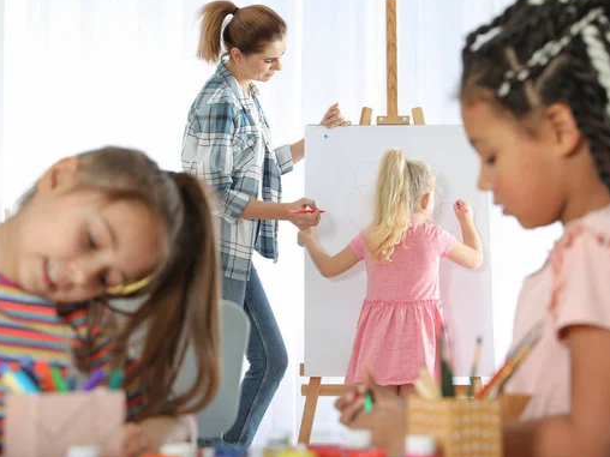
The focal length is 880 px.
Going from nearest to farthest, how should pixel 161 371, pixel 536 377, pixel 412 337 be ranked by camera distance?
pixel 536 377
pixel 161 371
pixel 412 337

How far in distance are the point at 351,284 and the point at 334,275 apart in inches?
2.9

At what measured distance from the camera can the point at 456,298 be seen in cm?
316

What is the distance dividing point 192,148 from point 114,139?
1.52 metres

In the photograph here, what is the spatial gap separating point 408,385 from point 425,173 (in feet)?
2.45

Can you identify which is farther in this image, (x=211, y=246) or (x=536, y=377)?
(x=211, y=246)

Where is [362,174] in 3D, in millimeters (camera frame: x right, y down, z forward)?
(212, -200, 3251)

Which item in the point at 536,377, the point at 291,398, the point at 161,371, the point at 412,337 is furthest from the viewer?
the point at 291,398

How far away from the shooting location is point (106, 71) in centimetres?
445

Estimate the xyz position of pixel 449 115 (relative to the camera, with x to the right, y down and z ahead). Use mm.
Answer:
(690, -538, 4174)

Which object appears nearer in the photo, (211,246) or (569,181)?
(569,181)

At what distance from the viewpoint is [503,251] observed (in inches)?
159

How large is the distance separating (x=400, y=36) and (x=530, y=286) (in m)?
3.35

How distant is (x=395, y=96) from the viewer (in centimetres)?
331

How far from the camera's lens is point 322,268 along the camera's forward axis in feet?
10.5

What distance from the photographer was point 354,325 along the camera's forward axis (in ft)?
10.4

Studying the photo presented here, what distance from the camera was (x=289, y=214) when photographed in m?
3.00

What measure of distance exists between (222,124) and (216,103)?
0.07 meters

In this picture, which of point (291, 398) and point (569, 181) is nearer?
point (569, 181)

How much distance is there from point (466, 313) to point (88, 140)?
2.25 meters

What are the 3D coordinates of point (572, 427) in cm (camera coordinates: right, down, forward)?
(25, 18, 80)

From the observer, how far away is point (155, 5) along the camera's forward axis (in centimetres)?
441

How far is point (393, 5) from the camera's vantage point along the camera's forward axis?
3.28 m
